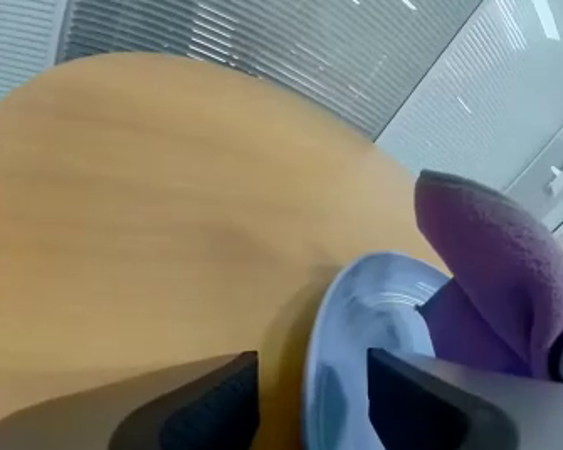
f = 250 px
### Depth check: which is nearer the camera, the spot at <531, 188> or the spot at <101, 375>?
The spot at <101, 375> is closer to the camera.

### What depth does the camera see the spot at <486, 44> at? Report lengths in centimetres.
I'd say 64.0 cm.

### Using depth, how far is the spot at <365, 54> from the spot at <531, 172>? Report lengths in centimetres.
Close to 145.8 cm.

